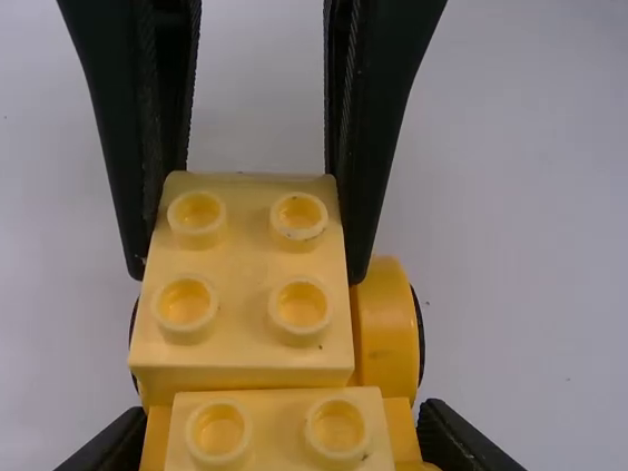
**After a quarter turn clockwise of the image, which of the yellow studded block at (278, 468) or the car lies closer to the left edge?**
the yellow studded block

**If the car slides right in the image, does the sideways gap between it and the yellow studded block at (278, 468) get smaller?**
no

